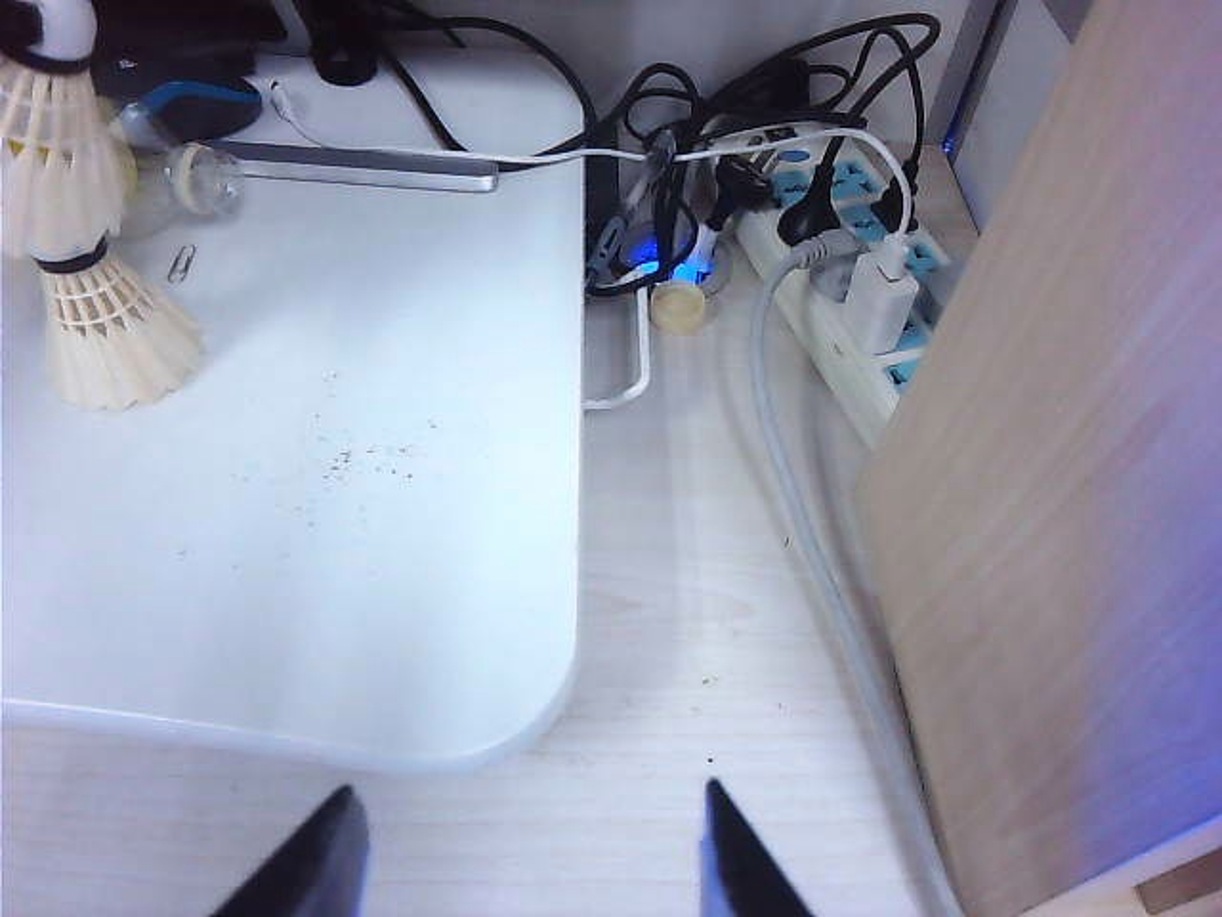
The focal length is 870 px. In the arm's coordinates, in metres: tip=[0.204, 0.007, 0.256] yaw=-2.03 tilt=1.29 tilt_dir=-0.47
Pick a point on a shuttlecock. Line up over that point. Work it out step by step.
Shuttlecock: at (125, 348)
Spot straight below the gripper: below the picture
Gap right in the picture ≈ -0.186 m
Gap up in the picture ≈ 0.222 m
Picture right, in the arm's axes = (cos(yaw), sin(yaw)) = (cos(-2.03), sin(-2.03)) = (-0.443, -0.896)
Picture up, in the arm's axes = (-sin(yaw), cos(yaw)) = (0.896, -0.443)
Move = gap right · picture right + gap up · picture up = -0.186 · (-0.443, -0.896) + 0.222 · (0.896, -0.443) = (0.281, 0.068) m
Goal = tip + move = (0.204, 0.007) + (0.281, 0.068) = (0.485, 0.075) m
Length of the move = √(0.281² + 0.068²) = 0.289 m
Lined up before moving (within 0.02 m)? 0.289 ≥ 0.02, so no
